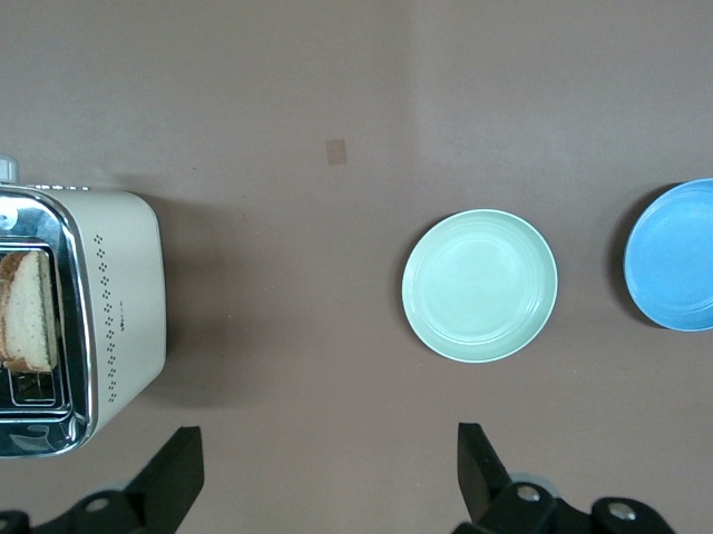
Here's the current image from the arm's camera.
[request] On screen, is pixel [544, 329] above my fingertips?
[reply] Yes.
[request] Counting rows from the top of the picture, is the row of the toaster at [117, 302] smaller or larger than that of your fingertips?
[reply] The row number is smaller for the toaster at [117, 302].
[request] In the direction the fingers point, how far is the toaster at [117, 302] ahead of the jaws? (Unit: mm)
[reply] Approx. 260 millimeters.
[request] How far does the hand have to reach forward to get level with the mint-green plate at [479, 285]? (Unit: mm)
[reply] 396 millimeters.
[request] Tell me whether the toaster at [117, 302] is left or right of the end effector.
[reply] Hmm, left.
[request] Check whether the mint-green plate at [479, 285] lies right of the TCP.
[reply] Yes.
